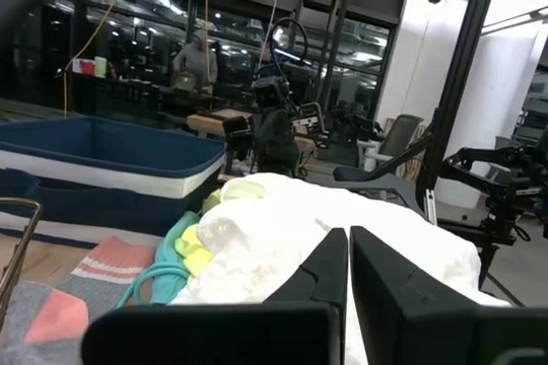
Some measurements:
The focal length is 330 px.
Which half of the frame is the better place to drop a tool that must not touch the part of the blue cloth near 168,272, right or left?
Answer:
right
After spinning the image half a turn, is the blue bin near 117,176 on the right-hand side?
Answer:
yes
